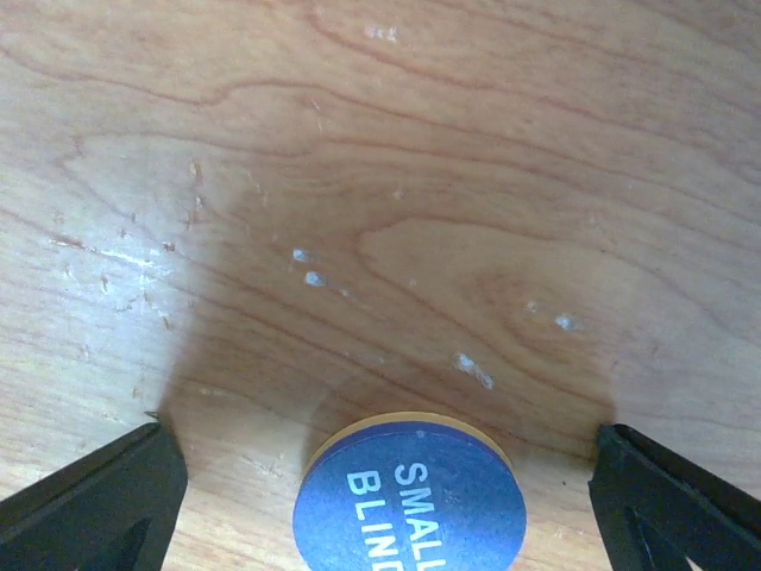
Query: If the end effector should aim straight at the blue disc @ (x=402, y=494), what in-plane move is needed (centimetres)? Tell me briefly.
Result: Shift it 0.3 centimetres right and 0.4 centimetres down.
